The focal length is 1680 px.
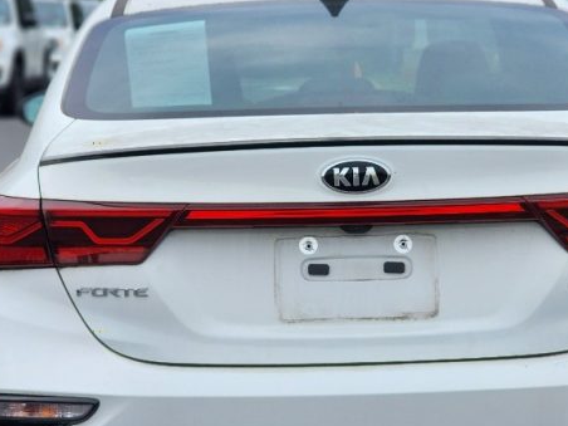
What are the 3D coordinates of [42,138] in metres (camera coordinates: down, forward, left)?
(-0.18, 4.11, 0.59)

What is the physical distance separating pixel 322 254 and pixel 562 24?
135 centimetres

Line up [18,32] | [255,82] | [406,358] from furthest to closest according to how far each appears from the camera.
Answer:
[18,32], [255,82], [406,358]

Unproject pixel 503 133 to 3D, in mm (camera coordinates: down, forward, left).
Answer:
(-179, 3783, -496)

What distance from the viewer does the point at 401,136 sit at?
3.73 metres

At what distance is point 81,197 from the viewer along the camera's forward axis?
374 cm

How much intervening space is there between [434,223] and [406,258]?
99mm

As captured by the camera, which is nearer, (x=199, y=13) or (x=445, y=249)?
(x=445, y=249)

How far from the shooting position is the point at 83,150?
3.85m

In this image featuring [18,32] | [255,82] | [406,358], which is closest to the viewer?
[406,358]

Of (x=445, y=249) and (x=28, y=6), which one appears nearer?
(x=445, y=249)

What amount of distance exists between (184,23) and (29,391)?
137 centimetres

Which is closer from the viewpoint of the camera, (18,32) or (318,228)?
(318,228)

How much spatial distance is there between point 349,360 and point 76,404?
61cm

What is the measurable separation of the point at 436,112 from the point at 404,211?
1.40 feet

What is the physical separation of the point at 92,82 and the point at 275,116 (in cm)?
66

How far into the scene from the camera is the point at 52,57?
29471mm

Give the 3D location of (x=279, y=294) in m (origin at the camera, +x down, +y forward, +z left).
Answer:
(0.18, 3.70, 0.01)

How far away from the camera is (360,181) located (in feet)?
12.0

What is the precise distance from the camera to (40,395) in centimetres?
370

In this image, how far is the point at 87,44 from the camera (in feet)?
15.3

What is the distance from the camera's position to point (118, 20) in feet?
15.7

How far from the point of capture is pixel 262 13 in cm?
471
